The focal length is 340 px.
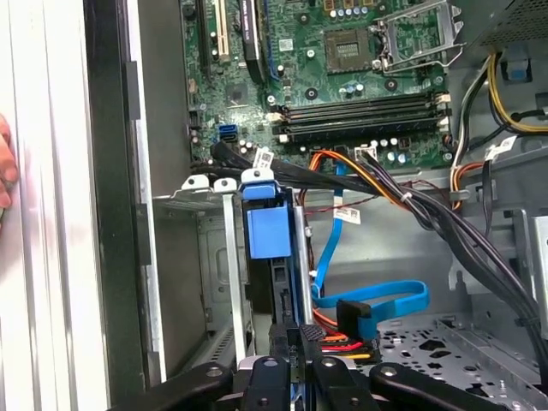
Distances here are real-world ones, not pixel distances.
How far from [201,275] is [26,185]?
220mm

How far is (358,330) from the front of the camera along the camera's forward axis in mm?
176

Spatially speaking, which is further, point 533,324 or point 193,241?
point 193,241

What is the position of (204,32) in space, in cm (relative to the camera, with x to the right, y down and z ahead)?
(-6.7, -17.5, 33.0)

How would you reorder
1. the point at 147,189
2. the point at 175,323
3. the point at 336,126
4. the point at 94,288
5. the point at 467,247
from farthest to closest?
the point at 94,288 → the point at 336,126 → the point at 175,323 → the point at 467,247 → the point at 147,189

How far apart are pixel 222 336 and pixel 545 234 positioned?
0.243m

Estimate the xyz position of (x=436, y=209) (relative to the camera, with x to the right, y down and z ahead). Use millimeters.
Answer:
(122, -1, 252)

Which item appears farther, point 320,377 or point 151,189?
point 151,189

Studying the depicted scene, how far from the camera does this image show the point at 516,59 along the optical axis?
320mm

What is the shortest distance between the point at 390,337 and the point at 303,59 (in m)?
0.275

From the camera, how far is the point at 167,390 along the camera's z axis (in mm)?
97

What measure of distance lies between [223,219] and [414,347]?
20.6 cm

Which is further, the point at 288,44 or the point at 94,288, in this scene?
the point at 94,288

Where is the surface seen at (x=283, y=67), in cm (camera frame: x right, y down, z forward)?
(1.1, -14.0, 33.0)

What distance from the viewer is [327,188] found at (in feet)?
0.903

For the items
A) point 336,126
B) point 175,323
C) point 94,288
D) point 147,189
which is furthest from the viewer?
point 94,288

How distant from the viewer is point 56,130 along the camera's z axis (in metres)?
0.366

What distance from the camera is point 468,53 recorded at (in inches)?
11.81

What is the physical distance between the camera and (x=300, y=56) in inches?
12.99

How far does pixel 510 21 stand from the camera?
0.833 feet

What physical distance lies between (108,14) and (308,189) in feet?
0.592

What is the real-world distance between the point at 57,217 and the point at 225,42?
0.254 m

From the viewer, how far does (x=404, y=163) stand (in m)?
0.318
